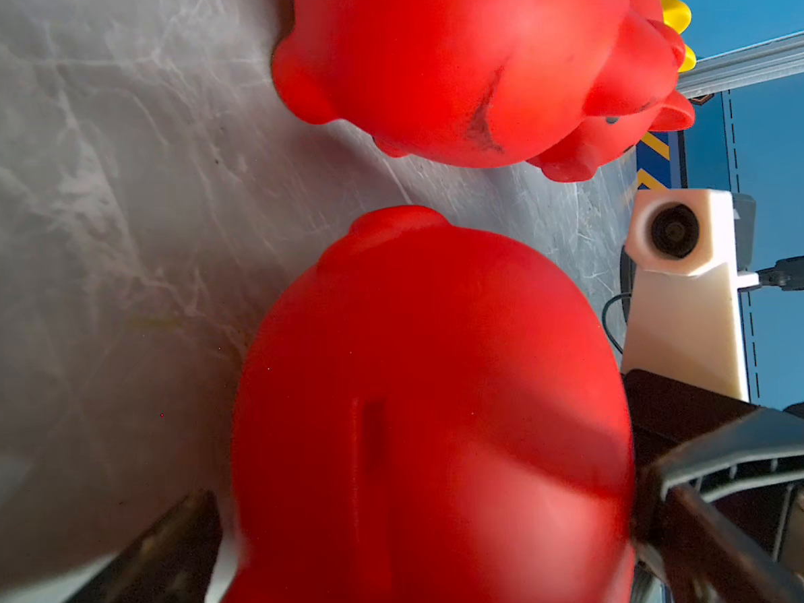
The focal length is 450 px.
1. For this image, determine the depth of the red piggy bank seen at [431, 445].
0.079 meters
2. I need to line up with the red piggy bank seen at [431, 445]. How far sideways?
left 0.002 meters
